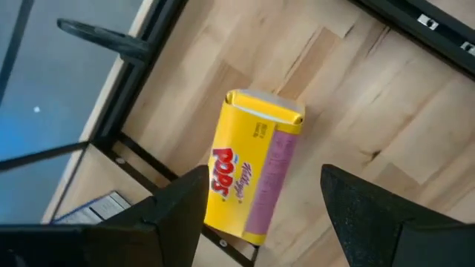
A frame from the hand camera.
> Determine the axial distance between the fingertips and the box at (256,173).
Around 0.3 inches to go.
